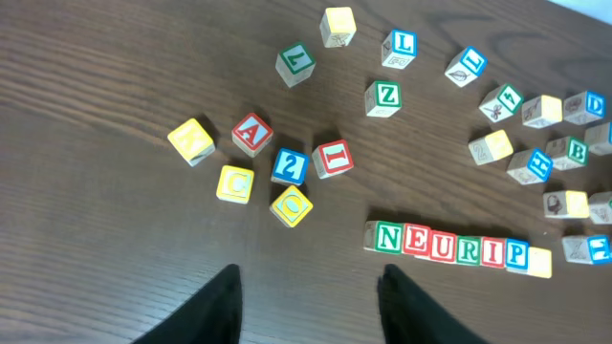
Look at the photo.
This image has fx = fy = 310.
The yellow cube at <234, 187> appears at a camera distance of 287 mm.
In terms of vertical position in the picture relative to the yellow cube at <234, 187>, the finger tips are further down.
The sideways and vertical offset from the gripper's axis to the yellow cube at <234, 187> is 67 mm left and 67 mm down.
